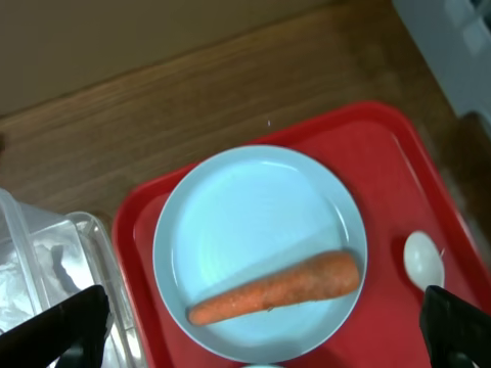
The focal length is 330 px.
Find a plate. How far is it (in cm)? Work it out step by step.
Location: (261, 209)
Opposite edges: (153, 254), (366, 254)
Apparent size = 366 − 153 = 213 px
True size ≈ 18.4 cm
Distance = focal length × true size / apparent size = 330 × 18.4 / 213 = 28.5 cm
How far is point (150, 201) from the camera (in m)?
0.316
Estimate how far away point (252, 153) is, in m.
0.310
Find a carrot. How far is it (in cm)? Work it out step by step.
Location: (320, 279)
Opposite edges: (190, 309), (356, 268)
Apparent size = √((356 − 190)² + (309 − 268)²) = 171 px
True size ≈ 14.3 cm
Distance = focal length × true size / apparent size = 330 × 14.3 / 171 = 27.6 cm
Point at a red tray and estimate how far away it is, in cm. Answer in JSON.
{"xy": [361, 138], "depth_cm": 32.9}
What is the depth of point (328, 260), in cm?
26.7
